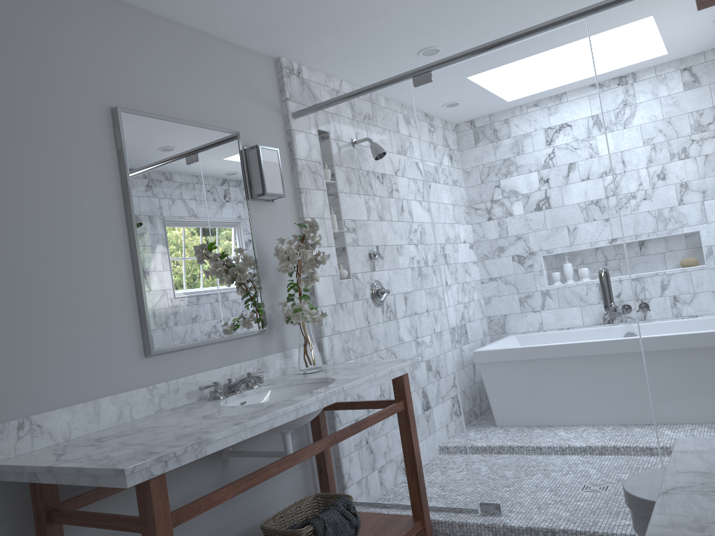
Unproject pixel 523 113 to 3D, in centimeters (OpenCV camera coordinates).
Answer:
(202, -188, 753)

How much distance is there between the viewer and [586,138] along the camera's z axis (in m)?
7.00

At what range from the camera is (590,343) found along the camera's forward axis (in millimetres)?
5449

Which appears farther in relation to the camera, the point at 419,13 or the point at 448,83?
the point at 448,83

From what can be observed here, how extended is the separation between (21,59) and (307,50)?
156 centimetres

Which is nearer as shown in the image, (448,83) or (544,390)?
(544,390)

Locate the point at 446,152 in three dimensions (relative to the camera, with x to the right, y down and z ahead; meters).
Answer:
(1.10, -1.43, 7.68)

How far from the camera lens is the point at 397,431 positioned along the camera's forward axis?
18.8ft

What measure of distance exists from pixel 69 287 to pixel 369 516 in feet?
5.61

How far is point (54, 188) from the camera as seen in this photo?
217 cm

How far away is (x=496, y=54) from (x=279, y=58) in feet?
13.8

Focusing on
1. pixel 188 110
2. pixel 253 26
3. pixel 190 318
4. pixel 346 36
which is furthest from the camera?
pixel 346 36

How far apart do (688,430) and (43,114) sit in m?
4.99

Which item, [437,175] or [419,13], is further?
[437,175]

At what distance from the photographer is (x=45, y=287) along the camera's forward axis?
2086 millimetres

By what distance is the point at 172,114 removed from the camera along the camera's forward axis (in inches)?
106

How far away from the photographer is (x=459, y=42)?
3551mm

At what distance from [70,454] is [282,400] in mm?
710

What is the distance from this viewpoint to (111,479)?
1551 millimetres

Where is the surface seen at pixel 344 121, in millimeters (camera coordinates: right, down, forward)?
(-153, -1733, 7336)

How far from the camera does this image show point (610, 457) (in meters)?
4.82

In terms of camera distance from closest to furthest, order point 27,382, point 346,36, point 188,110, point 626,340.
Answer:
point 27,382
point 188,110
point 346,36
point 626,340

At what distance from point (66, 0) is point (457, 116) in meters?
6.08
